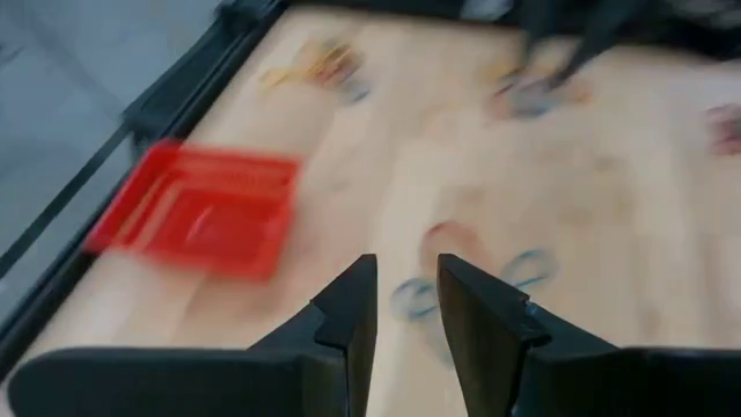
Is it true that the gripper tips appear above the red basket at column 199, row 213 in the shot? No.
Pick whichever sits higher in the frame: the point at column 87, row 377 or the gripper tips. The gripper tips.
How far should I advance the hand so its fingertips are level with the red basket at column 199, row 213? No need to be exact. About 259 mm.
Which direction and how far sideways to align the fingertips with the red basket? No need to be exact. Left 187 mm.
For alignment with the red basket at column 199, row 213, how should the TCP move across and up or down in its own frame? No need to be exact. Left 187 mm / down 75 mm.
